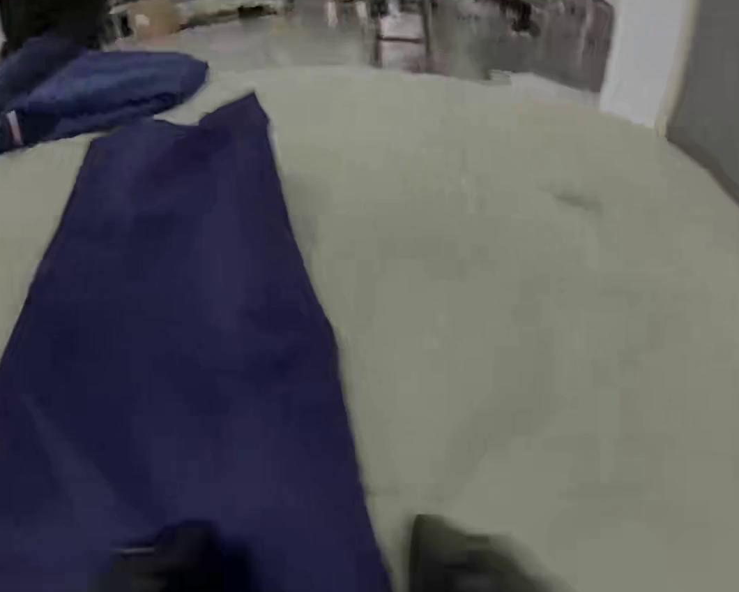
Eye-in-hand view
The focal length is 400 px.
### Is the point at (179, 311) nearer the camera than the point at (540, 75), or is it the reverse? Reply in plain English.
The point at (179, 311) is nearer.

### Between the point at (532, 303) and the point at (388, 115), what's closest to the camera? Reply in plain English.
The point at (532, 303).

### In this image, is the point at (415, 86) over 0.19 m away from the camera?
Yes.

